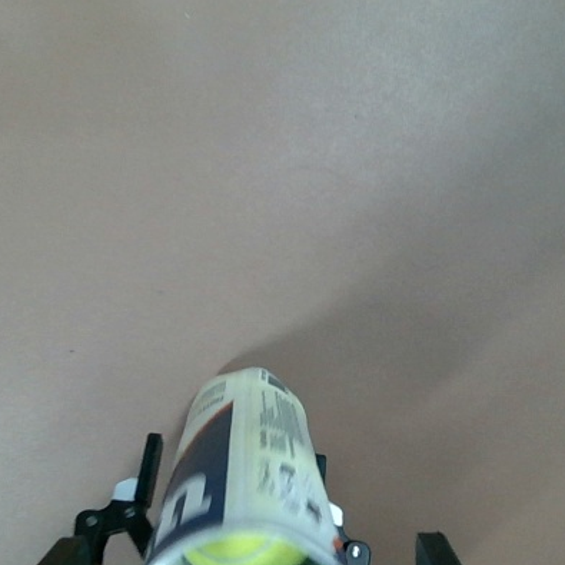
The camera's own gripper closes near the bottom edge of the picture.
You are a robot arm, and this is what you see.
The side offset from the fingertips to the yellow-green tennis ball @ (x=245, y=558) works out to 0.9 cm to the left.
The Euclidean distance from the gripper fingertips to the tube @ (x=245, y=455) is 7.5 cm.
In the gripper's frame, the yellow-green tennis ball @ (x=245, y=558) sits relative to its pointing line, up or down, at 4.8 cm down.
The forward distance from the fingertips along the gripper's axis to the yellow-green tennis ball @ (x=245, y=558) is 8.1 cm.
